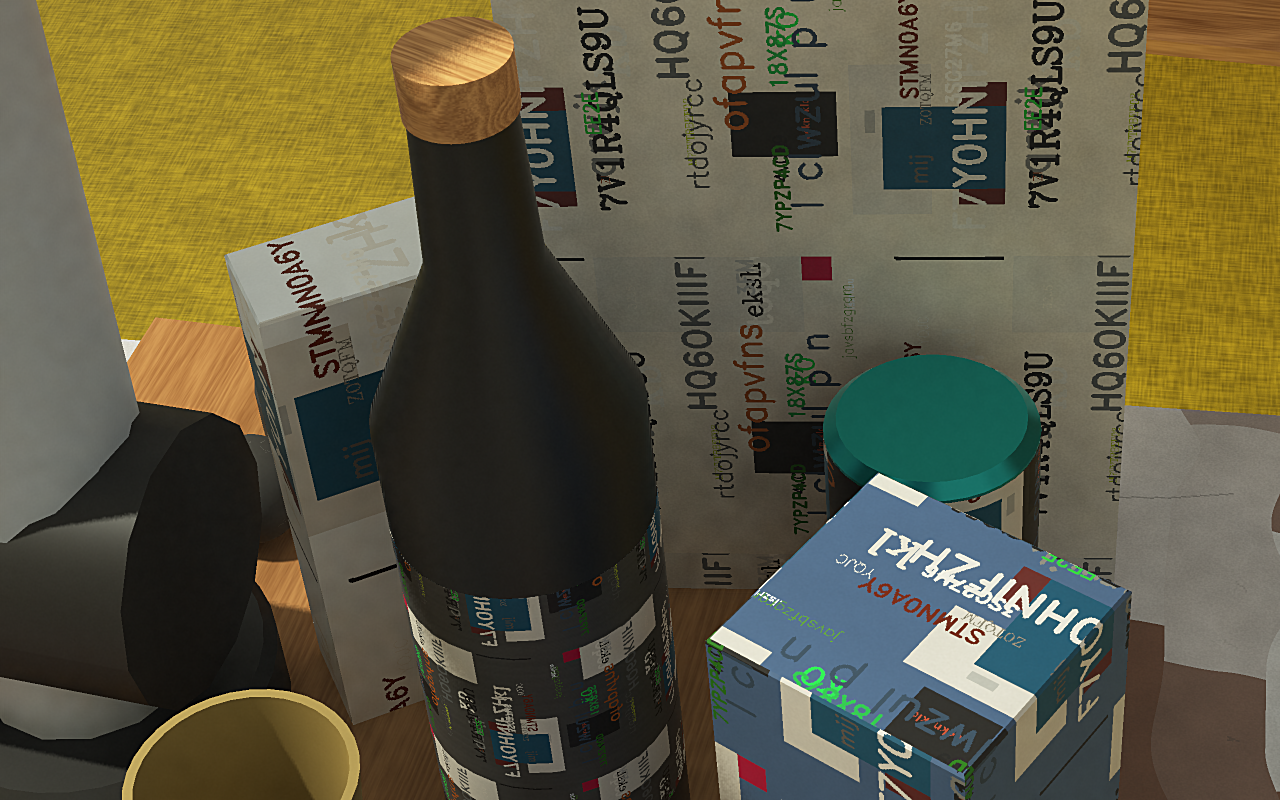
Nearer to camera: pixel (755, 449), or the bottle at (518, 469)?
bottle at (518, 469)

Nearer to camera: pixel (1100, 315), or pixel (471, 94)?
pixel (471, 94)

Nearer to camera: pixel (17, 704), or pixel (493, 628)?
pixel (493, 628)

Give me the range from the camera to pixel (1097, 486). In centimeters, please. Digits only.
83.3

